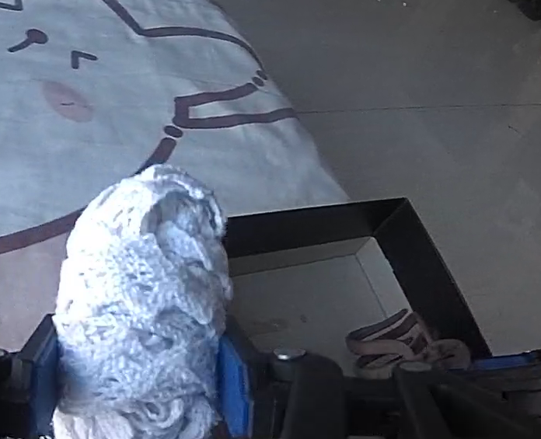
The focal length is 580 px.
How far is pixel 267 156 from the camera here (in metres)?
0.457

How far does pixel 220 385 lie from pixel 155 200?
0.153 feet

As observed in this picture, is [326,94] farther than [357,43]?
No

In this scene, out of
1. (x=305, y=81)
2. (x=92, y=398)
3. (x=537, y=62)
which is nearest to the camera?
(x=92, y=398)

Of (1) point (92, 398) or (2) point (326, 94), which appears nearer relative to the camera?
(1) point (92, 398)

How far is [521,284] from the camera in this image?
2.685ft

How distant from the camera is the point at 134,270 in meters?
0.128

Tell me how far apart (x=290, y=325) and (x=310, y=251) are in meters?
0.053

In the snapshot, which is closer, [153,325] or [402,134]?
[153,325]

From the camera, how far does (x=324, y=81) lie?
34.88 inches

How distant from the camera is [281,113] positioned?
0.500 metres

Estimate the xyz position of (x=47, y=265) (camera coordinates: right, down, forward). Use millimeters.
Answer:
(-128, 28, 319)

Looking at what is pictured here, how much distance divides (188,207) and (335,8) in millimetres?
1010

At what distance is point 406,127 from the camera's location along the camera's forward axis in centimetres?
91.3

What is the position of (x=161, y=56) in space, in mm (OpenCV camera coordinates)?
(-91, -140, 477)

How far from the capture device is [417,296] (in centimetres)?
38.5

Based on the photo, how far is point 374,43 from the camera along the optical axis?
1.042m

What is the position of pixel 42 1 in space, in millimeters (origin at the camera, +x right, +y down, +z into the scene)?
(-191, -191, 449)

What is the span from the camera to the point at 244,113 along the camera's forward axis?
474 millimetres

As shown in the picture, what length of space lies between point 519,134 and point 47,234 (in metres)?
1.022

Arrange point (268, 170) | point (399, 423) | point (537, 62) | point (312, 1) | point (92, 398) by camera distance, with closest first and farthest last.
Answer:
point (399, 423), point (92, 398), point (268, 170), point (312, 1), point (537, 62)

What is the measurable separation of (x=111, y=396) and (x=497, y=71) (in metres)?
1.309

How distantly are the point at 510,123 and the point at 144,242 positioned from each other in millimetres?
1128
